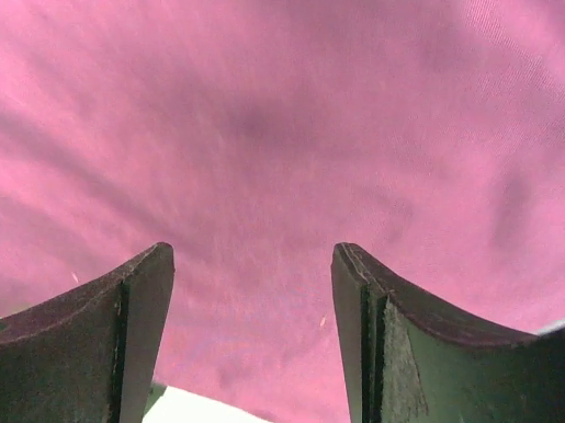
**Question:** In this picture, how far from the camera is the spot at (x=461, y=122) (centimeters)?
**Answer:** It's 17 cm away.

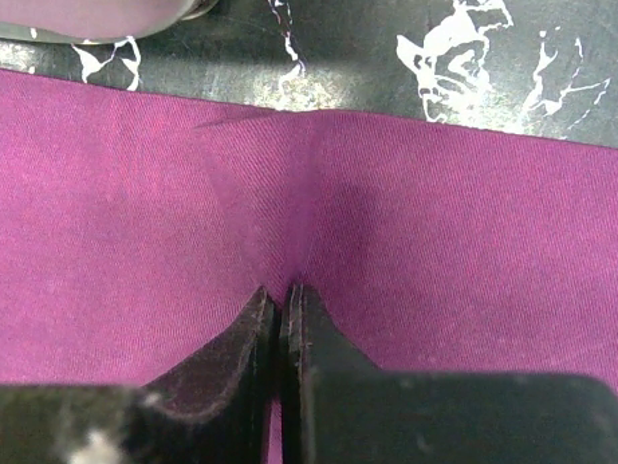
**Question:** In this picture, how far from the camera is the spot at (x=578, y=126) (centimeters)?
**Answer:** It's 13 cm away.

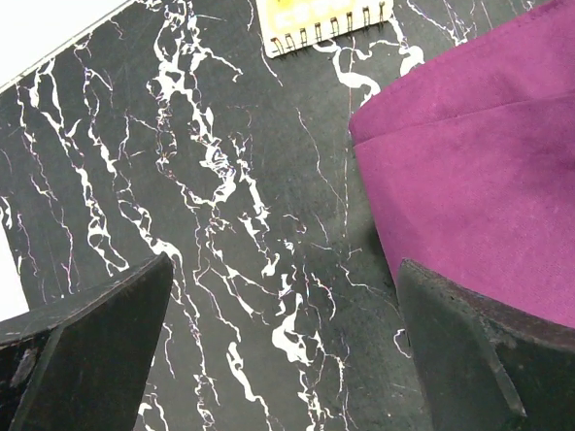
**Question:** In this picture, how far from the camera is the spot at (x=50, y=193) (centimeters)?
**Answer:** It's 39 cm away.

